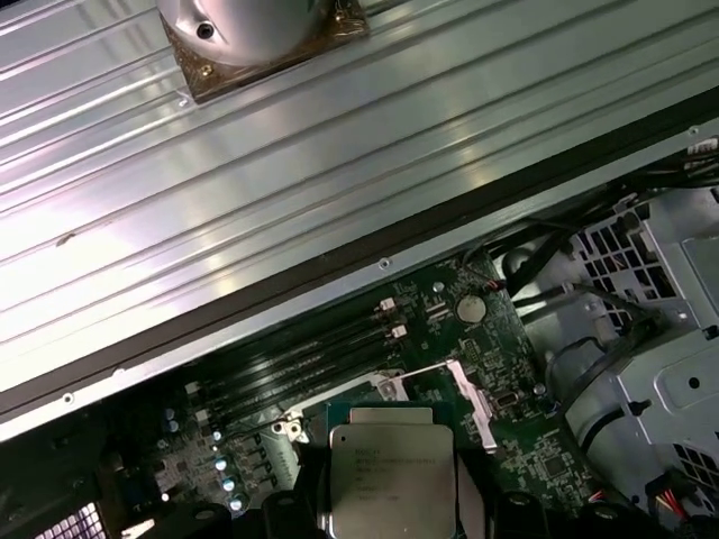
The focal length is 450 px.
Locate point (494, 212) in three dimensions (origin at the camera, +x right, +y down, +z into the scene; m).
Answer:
(0.054, -0.025, 0.179)

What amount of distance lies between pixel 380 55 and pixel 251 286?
28.0cm

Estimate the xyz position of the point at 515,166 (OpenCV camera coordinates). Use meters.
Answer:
(0.127, -0.089, 0.361)

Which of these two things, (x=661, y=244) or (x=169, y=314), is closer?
(x=661, y=244)

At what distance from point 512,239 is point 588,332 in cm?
8.9

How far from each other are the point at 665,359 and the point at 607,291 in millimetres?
86

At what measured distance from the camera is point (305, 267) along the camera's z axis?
177mm

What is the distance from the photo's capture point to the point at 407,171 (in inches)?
14.31

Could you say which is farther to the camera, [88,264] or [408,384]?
[88,264]

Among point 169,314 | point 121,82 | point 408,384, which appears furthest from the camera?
point 121,82

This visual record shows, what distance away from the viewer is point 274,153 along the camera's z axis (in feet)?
1.209

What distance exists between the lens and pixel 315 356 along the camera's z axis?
1.048 feet

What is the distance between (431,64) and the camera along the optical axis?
371 millimetres

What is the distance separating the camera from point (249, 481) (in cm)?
31.2

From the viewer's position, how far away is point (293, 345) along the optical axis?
32.1cm

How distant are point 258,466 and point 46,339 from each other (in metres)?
0.209

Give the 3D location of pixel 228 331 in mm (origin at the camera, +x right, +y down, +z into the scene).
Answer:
(-52, 22, 177)

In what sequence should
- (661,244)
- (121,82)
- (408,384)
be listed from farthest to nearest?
(121,82) > (408,384) > (661,244)

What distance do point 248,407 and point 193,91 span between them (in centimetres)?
26.0

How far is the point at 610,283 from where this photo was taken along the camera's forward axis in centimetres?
30.5

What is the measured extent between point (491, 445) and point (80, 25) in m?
0.487

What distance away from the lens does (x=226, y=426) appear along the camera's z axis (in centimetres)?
31.8
